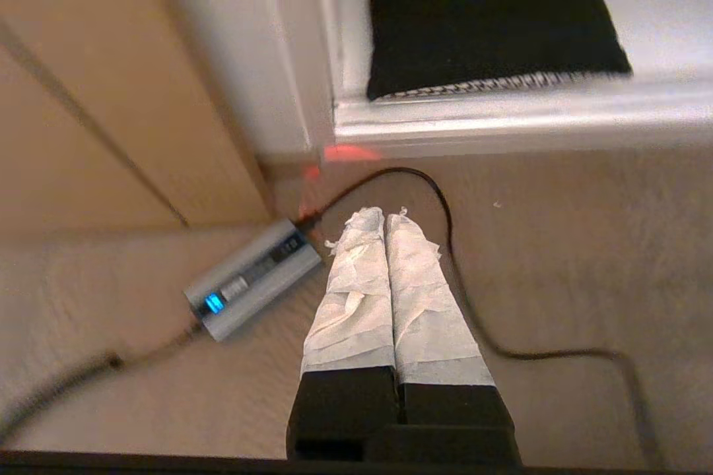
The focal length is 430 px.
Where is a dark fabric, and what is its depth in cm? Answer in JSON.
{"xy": [447, 41], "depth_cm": 73.9}
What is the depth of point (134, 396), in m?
0.711
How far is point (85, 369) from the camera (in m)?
0.738
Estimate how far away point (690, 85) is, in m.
0.754
